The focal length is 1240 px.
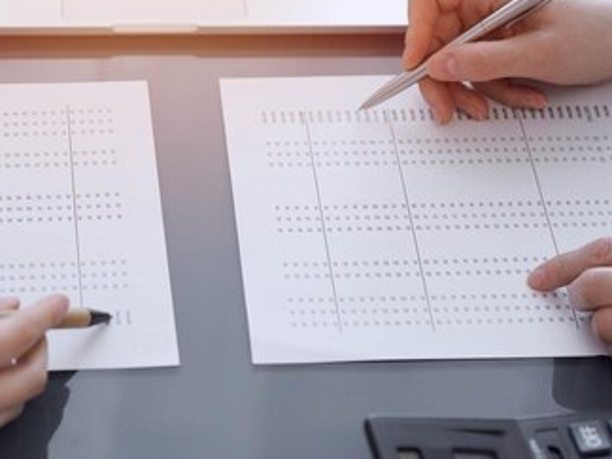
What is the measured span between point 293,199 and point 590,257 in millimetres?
209

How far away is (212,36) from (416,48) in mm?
161

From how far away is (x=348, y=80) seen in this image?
3.20 feet

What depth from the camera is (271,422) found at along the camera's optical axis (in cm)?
79

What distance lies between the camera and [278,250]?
0.87 m

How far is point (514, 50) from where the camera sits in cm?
95

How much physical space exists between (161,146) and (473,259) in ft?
0.79

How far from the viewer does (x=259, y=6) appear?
3.28ft

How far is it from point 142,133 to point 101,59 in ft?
0.28

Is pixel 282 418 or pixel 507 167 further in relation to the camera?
pixel 507 167

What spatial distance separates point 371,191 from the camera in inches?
36.0

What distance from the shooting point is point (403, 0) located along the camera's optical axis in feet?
3.33

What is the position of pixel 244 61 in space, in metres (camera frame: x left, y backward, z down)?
(0.05, -0.98, -0.13)

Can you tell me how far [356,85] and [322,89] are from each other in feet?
0.09

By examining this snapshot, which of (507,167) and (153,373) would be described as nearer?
(153,373)

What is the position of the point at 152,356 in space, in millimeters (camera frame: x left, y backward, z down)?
(100, -804, 82)

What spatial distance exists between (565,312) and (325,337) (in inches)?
6.7

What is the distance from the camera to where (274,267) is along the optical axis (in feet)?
2.82

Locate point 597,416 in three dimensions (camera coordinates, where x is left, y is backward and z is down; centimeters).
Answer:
(-18, -79, 12)

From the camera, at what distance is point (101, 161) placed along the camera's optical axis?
89 cm
